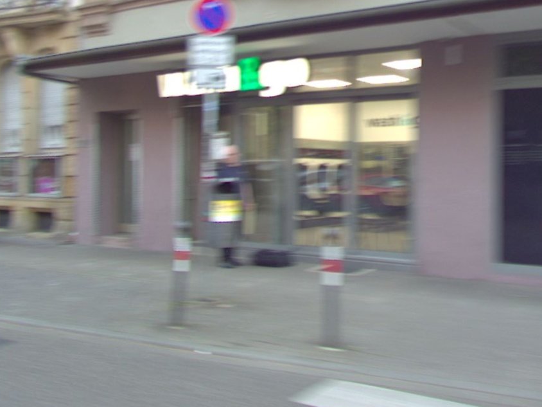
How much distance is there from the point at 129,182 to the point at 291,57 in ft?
14.2

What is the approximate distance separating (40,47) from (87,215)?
3.62 metres

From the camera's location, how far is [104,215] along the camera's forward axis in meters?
12.5

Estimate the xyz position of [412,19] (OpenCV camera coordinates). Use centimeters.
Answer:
(161, -204, 705)

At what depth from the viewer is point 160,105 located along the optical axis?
1112cm

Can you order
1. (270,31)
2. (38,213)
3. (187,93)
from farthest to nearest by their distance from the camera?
(38,213)
(187,93)
(270,31)

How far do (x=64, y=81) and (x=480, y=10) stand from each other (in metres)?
8.25

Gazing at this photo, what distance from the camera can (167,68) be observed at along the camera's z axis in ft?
35.5

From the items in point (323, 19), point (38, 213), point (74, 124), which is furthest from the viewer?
point (38, 213)

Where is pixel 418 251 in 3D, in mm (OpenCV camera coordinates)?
(2131, 680, 9091)

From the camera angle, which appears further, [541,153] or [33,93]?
[33,93]

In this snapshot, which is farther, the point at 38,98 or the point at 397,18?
the point at 38,98

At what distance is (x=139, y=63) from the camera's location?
10525 mm

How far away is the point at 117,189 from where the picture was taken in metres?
12.6

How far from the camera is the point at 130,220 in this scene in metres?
12.5

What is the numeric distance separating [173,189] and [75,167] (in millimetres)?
2619

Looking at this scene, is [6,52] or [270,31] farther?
[6,52]

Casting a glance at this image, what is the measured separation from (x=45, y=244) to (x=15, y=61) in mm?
3948

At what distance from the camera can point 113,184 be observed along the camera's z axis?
12.6m

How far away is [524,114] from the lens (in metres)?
7.17

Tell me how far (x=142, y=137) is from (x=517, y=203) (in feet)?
21.8

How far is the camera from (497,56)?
733 centimetres

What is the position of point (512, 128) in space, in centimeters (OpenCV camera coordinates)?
(288, -86, 728)
